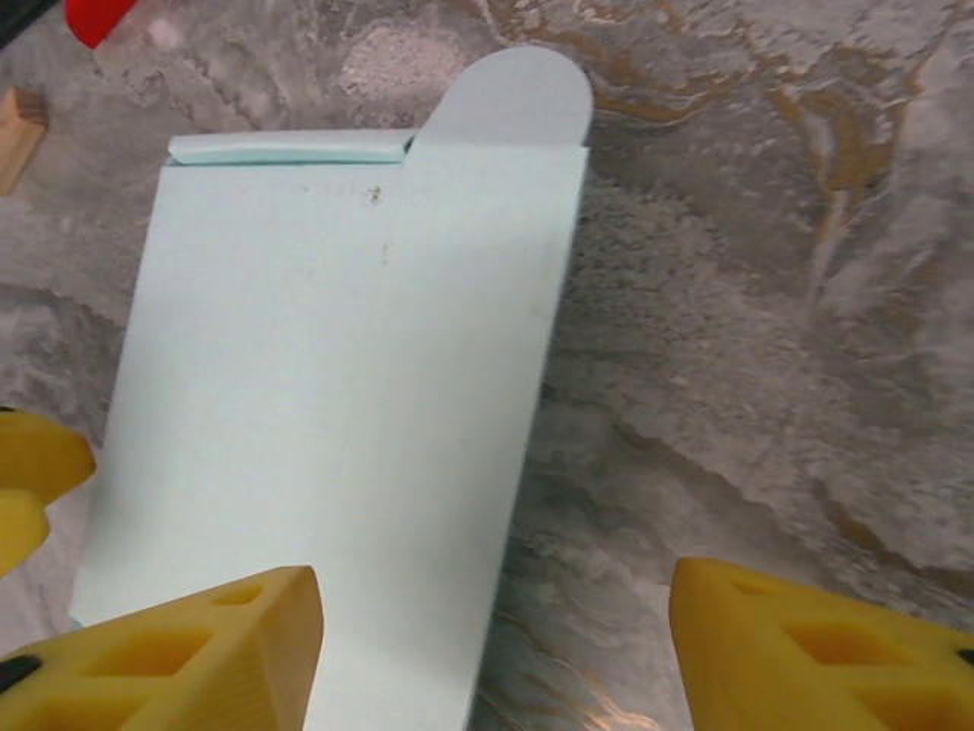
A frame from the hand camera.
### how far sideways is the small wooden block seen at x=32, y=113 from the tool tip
left: 26.0 centimeters

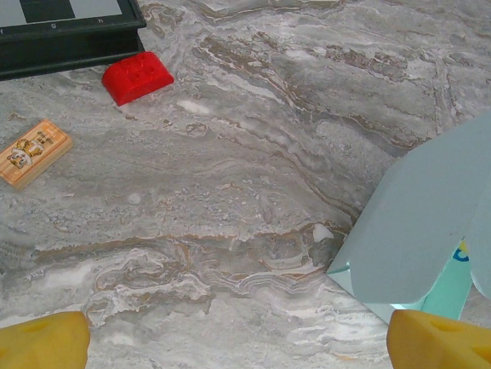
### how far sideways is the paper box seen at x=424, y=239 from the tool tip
right: 12.3 centimeters

